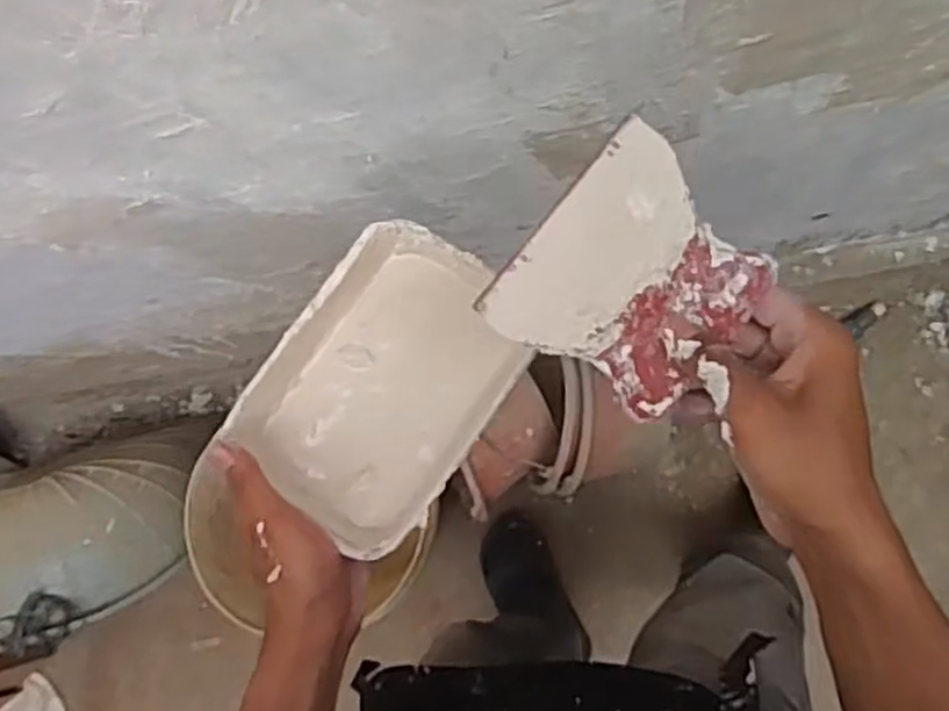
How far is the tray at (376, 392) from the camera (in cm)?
50.5
